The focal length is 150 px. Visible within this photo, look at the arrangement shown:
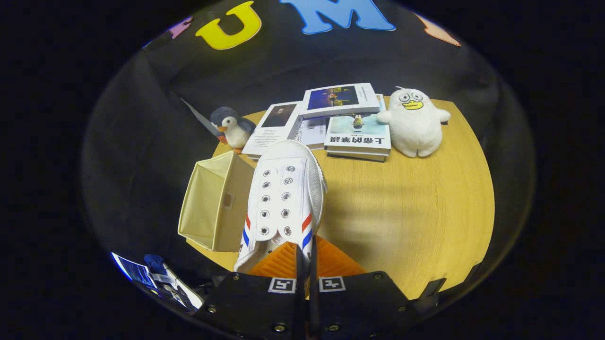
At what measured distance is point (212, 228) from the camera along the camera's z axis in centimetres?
42.8

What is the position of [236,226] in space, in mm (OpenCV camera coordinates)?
(-176, 144, 335)

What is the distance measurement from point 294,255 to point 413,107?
15.44 inches

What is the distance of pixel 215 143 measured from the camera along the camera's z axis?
1092mm

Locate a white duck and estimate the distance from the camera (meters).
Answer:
(415, 123), 0.271 meters

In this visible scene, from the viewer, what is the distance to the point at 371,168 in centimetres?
39.6

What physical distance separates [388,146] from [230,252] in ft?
1.925

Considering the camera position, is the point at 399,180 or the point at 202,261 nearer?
the point at 399,180

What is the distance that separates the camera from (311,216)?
12.9 cm

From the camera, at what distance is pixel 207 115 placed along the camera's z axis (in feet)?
2.937

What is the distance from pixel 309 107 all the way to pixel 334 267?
1.547 feet

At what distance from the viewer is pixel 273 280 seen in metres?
0.065

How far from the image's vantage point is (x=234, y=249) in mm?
315

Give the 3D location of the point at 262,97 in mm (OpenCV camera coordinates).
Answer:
(-242, -476, 703)

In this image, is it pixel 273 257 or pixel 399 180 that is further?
pixel 399 180

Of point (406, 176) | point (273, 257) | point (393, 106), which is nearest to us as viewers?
point (273, 257)

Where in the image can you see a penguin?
(232,126)

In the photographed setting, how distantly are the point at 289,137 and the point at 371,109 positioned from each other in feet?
0.867

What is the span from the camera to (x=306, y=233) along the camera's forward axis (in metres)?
0.121
